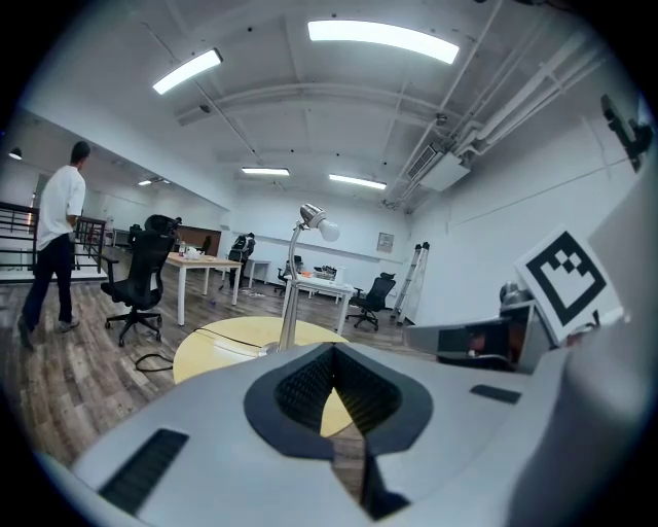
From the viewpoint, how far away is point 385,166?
309.3cm

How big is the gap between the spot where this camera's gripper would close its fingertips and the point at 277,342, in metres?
0.467

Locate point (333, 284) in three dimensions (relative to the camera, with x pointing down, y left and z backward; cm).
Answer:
(25.9, -2.9, -202.3)

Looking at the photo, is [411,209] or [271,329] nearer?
[271,329]

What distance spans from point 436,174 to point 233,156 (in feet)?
16.126

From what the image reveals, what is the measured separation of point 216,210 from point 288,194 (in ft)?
8.934

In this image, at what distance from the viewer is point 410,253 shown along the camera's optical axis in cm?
409.4

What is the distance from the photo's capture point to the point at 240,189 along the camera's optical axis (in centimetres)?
471.8

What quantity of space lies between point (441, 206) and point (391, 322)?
9.324ft

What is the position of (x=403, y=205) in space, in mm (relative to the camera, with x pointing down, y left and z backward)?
(-1774, -2144, -4221)

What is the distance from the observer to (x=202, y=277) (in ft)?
11.354

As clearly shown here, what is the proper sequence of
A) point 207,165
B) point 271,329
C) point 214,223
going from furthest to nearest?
point 214,223
point 207,165
point 271,329

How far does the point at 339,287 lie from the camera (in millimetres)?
1946

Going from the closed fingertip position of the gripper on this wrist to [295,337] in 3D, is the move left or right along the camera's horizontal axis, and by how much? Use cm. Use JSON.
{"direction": "left", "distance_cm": 15.5}

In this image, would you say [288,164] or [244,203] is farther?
[244,203]

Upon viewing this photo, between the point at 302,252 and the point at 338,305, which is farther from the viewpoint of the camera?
the point at 302,252

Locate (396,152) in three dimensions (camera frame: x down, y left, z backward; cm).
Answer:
(-227.5, -131.6, -261.9)

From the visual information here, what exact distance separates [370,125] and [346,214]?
2.608 m

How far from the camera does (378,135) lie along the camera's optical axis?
7.626ft

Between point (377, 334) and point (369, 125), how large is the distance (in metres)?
3.697

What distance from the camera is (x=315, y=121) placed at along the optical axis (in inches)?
89.29

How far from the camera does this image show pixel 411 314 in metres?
3.380

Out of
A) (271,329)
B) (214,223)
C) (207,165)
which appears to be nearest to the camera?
(271,329)

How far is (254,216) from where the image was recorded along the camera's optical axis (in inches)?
184.11

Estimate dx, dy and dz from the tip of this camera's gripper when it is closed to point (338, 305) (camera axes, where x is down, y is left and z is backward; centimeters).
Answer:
(100.1, -18.4, -387.2)

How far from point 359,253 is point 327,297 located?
161.8 cm

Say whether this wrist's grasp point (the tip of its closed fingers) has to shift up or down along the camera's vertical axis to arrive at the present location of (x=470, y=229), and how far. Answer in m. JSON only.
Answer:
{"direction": "up", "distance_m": 0.639}
